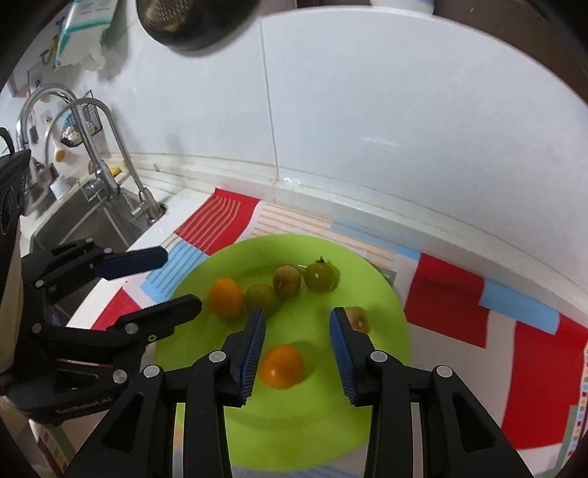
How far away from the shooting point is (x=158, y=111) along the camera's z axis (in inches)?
11.01

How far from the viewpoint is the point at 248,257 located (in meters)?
0.227

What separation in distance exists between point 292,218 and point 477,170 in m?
0.206

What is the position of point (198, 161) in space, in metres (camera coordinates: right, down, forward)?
(-0.161, -0.148, 0.324)

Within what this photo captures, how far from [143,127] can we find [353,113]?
1.376 feet

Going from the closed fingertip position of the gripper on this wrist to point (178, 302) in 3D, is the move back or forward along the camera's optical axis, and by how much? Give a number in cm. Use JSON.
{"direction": "back", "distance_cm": 1.9}

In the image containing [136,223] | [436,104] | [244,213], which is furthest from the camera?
[136,223]

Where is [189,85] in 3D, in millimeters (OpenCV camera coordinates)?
(-146, -226, 217)

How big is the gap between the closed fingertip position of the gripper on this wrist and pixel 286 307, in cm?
7.2

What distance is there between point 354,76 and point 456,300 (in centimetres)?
23.2

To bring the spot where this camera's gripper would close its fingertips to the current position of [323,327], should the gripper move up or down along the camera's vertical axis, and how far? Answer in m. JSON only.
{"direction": "down", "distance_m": 0.027}

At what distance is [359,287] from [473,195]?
0.142 metres

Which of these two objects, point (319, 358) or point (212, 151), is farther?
point (212, 151)

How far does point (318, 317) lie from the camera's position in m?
0.192

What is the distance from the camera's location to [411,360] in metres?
0.161

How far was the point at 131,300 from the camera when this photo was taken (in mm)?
206

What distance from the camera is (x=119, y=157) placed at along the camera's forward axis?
0.472m

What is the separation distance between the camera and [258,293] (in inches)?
7.36

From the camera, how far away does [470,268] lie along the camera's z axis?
0.628 feet

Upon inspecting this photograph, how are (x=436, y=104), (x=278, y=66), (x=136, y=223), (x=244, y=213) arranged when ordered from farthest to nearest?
(x=136, y=223)
(x=244, y=213)
(x=278, y=66)
(x=436, y=104)

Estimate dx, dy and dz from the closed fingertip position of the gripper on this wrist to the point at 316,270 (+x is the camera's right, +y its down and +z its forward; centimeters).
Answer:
(1.6, -2.1, 6.6)

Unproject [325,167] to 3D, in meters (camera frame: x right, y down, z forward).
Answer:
(0.030, -0.092, 0.230)

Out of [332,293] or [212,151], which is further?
[212,151]

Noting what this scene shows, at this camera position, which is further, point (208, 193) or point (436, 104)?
point (208, 193)

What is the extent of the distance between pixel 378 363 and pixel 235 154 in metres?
0.294

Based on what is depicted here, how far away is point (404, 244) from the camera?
0.730ft

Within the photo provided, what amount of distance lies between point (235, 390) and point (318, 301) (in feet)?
0.472
